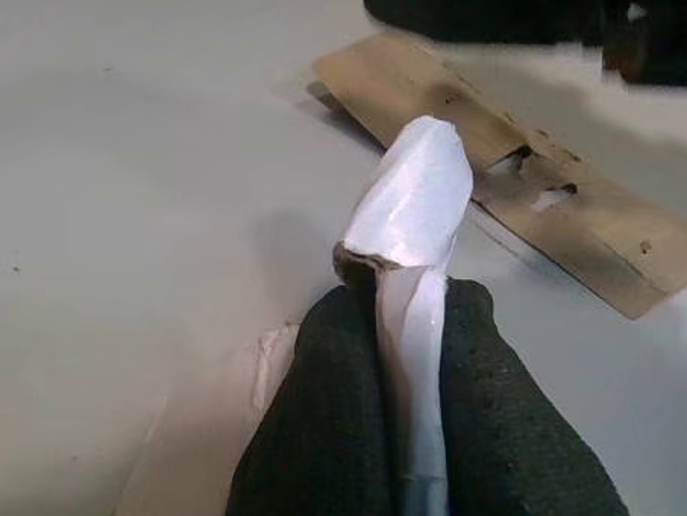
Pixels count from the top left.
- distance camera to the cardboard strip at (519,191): 8.9 inches.
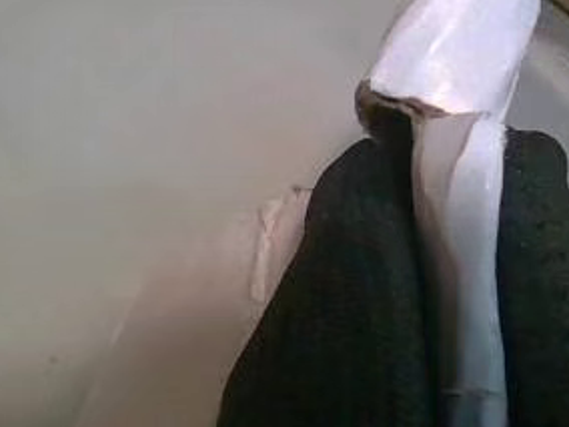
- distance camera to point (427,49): 3.3 inches.
